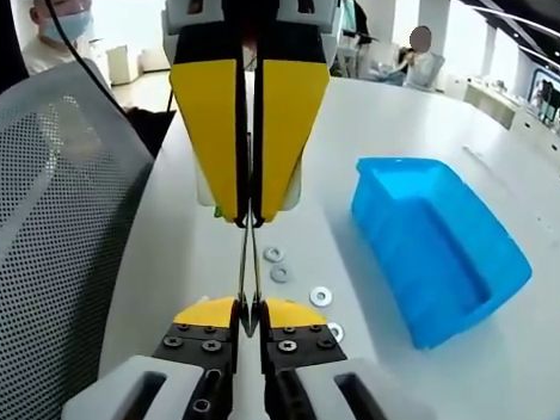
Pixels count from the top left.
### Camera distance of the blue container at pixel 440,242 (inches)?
8.5 in.

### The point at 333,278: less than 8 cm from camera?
no

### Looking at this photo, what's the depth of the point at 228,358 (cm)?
Its depth is about 6.8 cm.

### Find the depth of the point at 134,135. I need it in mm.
Maybe 257 mm.

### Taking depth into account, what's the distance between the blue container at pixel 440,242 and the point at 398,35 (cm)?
That's roughly 434.4 cm.

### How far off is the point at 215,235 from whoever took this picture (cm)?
20.6 cm from the camera.

